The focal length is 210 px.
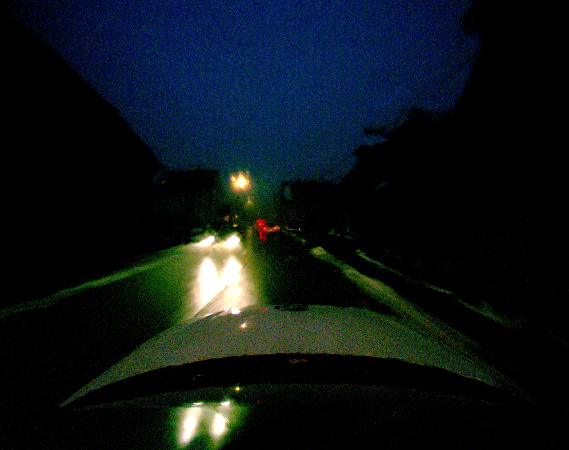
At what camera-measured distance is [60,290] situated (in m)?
4.80

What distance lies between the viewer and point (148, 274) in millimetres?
6669

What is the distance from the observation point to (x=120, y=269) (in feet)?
22.6

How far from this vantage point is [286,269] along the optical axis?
722 centimetres

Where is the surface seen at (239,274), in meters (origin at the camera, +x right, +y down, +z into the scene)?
(-1.51, 1.55, 6.54)

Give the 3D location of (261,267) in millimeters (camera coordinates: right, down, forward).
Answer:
(-974, 1533, 7603)

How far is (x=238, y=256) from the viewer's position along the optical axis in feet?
33.6

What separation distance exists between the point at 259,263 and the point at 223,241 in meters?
4.55

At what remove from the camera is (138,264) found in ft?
25.7

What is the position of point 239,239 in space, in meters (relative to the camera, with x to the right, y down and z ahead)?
(-2.86, 0.90, 12.41)

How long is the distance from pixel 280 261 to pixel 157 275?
14.4 feet

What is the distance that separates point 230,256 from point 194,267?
2567 mm

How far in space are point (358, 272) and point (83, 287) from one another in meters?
7.26

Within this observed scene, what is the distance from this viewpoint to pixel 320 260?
8.90 meters

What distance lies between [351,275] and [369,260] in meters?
3.12

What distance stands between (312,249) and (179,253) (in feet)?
22.6

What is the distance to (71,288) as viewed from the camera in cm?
504

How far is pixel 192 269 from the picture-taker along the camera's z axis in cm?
730
